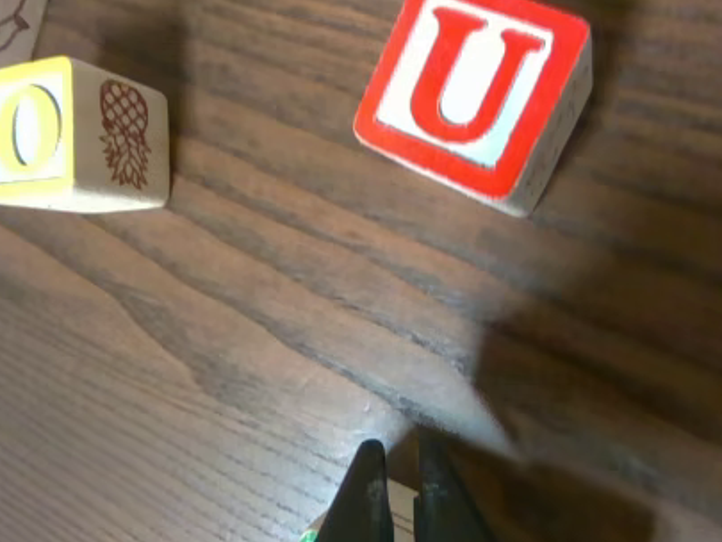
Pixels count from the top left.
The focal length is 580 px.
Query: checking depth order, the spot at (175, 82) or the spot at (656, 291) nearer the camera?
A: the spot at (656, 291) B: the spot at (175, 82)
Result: A
